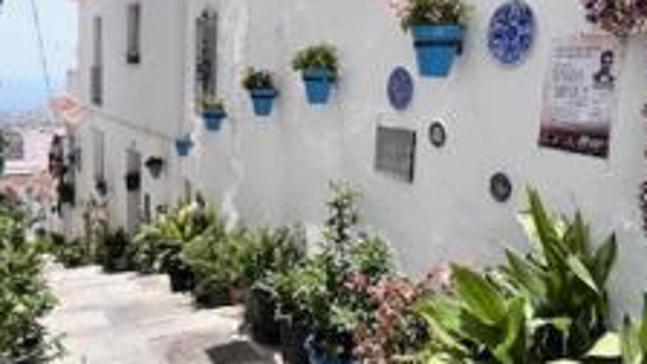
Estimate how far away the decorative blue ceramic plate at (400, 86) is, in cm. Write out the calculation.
Opposite edges: (400, 65), (400, 112)
True span: about 26.6 cm
Span in the image = 112 - 65 = 47 px
Focal length: about 620 px
Depth = focal length * true span / span in the image = 620 * 26.6 / 47 = 350.9 cm
